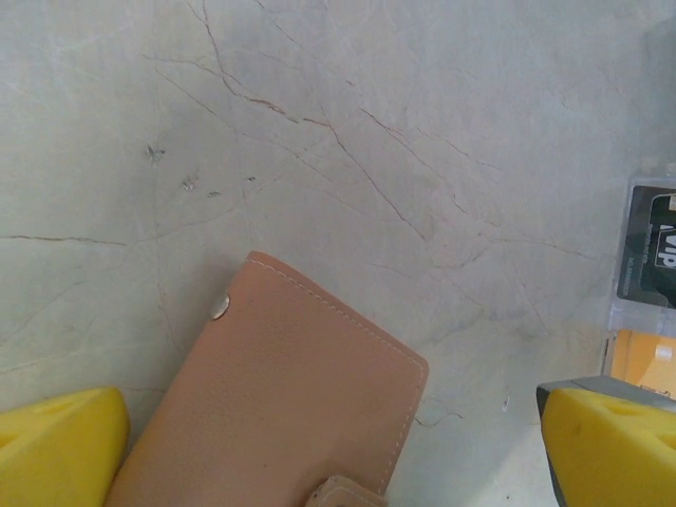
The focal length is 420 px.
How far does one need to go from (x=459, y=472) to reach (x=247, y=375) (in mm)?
138

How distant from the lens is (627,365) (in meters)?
0.283

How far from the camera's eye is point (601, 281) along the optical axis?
0.278m

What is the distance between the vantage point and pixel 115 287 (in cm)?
9.5

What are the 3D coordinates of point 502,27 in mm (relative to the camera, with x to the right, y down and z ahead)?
(79, -105, 191)

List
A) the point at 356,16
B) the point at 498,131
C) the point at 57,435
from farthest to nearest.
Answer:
the point at 498,131 > the point at 356,16 > the point at 57,435

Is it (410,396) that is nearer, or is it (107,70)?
(107,70)

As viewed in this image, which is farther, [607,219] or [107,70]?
[607,219]

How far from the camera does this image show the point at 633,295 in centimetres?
28.5

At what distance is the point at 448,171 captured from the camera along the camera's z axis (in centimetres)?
17.0

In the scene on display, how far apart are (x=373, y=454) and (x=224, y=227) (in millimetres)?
77

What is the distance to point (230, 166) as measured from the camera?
0.112 meters

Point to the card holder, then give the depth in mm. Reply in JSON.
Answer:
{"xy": [275, 412], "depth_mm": 97}

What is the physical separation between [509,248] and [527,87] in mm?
83

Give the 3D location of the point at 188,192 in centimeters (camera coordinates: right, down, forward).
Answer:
(-3.6, -1.6, 10.5)

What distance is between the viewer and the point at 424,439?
0.167 metres

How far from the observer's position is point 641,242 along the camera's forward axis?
0.952ft

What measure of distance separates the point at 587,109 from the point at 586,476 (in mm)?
245
